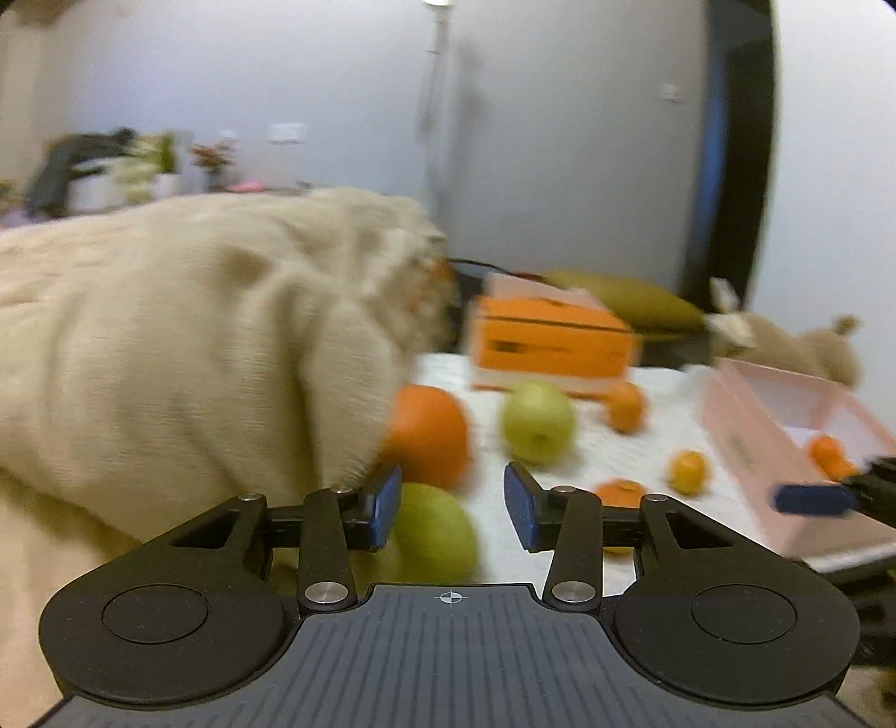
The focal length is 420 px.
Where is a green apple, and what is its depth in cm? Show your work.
Position in the image: (539, 415)
Opposite edges: (538, 381), (538, 464)
Size in pixels = 464 - 381 = 83 px
Physical size ≈ 5.9 cm
Distance from the camera = focal length · physical size / size in pixels = 420 · 5.9 / 83 = 29.9 cm
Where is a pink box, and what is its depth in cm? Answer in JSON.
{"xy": [760, 413], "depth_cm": 26.4}
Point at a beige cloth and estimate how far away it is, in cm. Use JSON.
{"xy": [191, 352], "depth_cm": 11.5}
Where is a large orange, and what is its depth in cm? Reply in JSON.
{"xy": [427, 430], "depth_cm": 24.1}
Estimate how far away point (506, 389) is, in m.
0.38
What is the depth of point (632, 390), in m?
0.34
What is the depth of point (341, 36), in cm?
137.7
